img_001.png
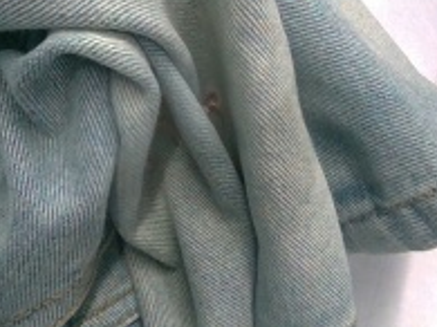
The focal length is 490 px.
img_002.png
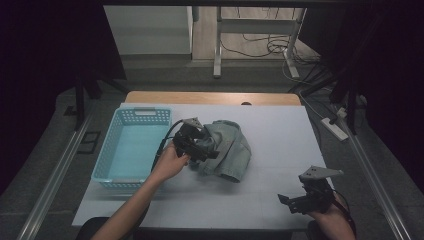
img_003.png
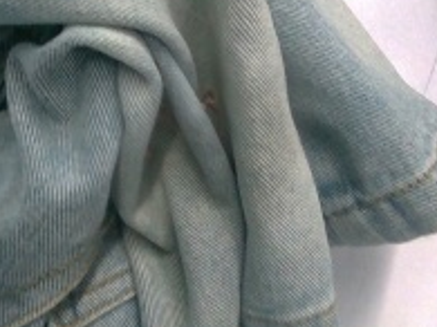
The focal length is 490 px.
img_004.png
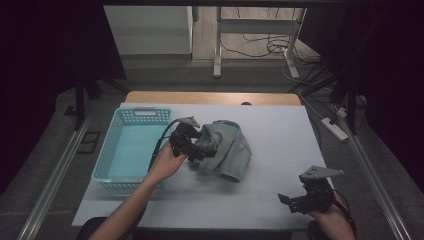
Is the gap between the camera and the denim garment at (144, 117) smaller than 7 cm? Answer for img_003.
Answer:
No.
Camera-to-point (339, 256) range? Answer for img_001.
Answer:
About 12.9 cm.
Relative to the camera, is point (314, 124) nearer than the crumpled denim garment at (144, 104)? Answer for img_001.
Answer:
No.
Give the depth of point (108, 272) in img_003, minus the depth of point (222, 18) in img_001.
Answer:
3.4 cm.
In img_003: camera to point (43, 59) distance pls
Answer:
About 10.6 cm.
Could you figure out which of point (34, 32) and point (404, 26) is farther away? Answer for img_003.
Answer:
Point (404, 26).
